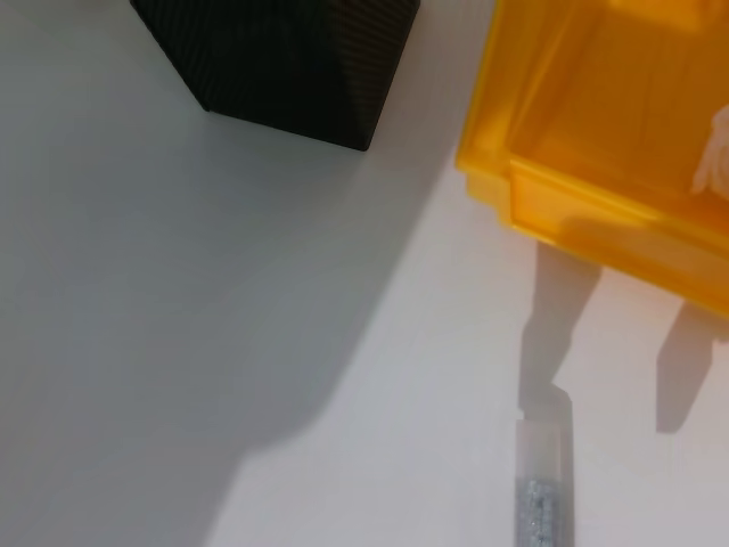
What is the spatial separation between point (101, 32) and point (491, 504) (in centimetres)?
24.7

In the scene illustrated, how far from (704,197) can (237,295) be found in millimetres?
169

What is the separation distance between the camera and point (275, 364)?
0.247 metres

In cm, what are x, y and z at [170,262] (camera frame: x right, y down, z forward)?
(-7.7, -0.5, 26.4)

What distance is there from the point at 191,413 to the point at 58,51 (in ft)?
0.554

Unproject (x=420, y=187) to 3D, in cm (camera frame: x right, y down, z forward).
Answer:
(1.8, -3.3, 26.1)

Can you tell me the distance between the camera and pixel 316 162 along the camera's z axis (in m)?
0.269

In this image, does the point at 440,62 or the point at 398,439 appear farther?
the point at 440,62

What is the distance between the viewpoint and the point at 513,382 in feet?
0.773

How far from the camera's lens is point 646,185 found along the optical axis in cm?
24.6

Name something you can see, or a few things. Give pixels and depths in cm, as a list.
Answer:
- trash can (592, 171): 25.0 cm
- pen holder (286, 58): 21.8 cm

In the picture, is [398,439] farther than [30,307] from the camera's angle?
No

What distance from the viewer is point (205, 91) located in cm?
26.2

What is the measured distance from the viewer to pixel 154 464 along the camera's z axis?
9.53 inches

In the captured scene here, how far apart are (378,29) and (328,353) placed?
4.48 inches

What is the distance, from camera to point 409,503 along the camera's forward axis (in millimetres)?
228

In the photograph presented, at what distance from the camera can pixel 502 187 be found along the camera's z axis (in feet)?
0.648
